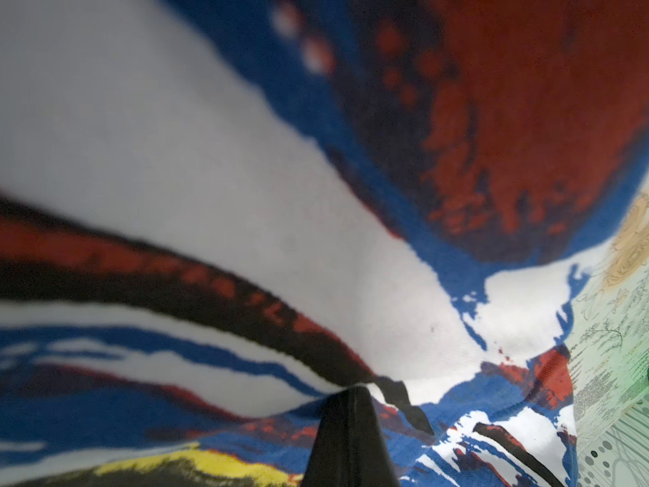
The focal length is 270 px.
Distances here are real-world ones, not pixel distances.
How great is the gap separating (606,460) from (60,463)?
89.6cm

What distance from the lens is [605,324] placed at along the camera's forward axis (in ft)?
0.600

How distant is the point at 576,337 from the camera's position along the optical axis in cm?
17.0

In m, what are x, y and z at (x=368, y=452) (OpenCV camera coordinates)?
(0.011, 0.047, 0.065)

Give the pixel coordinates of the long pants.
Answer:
[202, 212]

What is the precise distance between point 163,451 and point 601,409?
0.540 metres

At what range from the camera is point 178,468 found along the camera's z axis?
0.088m

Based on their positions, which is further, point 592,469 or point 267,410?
point 592,469

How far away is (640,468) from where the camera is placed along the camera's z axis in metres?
0.500

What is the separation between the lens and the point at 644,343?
26.3cm

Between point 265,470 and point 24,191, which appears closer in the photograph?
point 24,191

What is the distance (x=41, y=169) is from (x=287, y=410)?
8.6 cm

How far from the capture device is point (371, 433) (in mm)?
70

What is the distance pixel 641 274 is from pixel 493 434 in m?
0.138

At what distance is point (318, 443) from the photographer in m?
0.069

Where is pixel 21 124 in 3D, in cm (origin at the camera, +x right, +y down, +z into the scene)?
(-4.5, -1.7, 4.4)

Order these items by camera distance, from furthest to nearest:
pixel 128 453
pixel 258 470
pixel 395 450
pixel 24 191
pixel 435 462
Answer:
pixel 435 462 → pixel 395 450 → pixel 258 470 → pixel 128 453 → pixel 24 191

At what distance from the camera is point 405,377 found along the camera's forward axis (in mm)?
109
